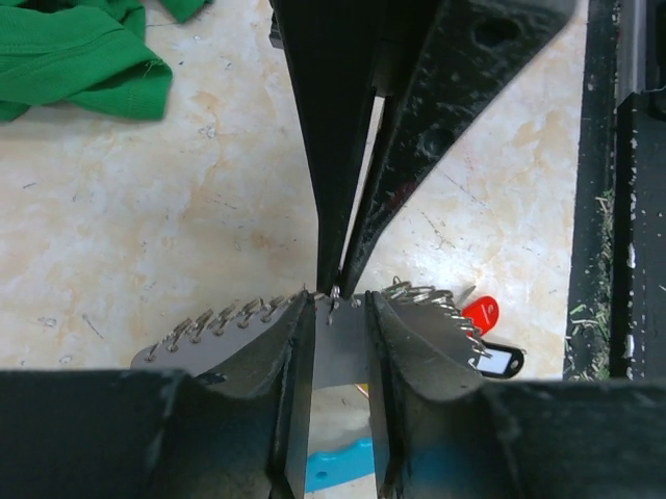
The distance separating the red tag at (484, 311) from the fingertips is 140 millimeters.
